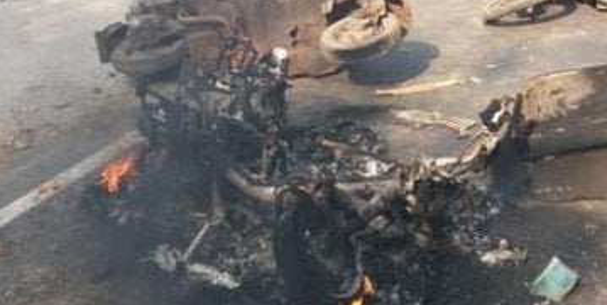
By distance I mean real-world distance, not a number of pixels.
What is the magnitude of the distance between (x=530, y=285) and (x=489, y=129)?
1.48 metres

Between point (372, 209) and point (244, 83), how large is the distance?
1821mm

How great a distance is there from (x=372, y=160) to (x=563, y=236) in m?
1.55

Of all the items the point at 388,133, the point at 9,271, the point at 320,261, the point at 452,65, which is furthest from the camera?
the point at 452,65

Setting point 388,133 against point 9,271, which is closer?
point 9,271

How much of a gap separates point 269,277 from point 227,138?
1.32 metres

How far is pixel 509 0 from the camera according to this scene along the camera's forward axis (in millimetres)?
8708

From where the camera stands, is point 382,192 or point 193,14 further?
point 193,14

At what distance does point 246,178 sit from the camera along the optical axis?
17.6 feet

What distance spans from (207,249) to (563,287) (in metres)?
2.26

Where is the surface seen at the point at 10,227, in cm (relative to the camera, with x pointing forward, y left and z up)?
(569, 205, -53)

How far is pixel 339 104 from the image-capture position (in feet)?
23.7

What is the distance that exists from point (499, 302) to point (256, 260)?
61.3 inches

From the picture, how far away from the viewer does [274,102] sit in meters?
6.06

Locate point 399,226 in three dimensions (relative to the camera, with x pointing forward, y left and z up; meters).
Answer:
(4.77, -0.60, -0.46)

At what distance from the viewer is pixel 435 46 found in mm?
8505

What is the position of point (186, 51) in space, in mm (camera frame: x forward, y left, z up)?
(6726, 974, 846)

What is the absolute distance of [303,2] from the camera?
24.9ft

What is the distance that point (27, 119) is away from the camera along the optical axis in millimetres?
7583

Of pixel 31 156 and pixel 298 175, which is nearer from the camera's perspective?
pixel 298 175

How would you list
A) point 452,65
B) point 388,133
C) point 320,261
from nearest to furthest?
point 320,261 < point 388,133 < point 452,65

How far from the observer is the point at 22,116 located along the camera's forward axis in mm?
7667

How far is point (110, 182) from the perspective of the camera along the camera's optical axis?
592 centimetres
